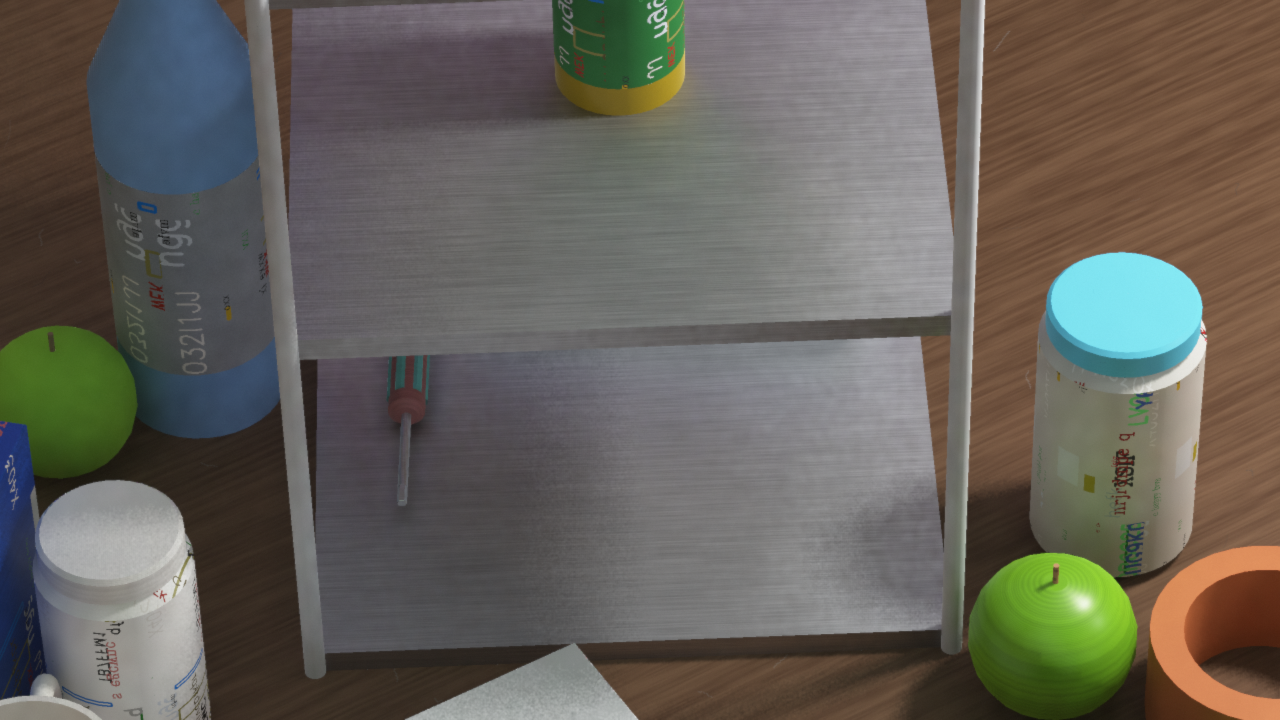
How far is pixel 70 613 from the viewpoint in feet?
7.20

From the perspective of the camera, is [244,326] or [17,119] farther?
[17,119]

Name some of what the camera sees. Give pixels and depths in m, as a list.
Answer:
- jar (1118, 413): 2.267 m

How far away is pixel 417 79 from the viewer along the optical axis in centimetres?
229.3

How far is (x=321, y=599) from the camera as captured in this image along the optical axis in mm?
2328

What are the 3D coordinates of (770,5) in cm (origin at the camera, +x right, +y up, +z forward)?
(5.8, 15.6, 232.5)

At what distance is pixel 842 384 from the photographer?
2.42 meters

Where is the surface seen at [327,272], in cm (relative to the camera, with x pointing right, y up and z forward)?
(-13.1, 3.7, 220.4)

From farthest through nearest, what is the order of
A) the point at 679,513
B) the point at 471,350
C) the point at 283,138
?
1. the point at 283,138
2. the point at 679,513
3. the point at 471,350

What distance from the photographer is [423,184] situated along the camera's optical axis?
88.31 inches

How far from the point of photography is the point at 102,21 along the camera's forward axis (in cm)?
263.6

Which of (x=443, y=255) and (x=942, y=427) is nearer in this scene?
(x=443, y=255)

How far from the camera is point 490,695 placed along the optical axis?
224.8 centimetres

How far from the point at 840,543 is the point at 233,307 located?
0.29 metres

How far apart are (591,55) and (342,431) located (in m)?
0.25

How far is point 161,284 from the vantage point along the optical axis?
7.724ft

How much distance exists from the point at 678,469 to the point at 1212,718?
292 mm

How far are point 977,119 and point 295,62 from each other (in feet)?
1.15
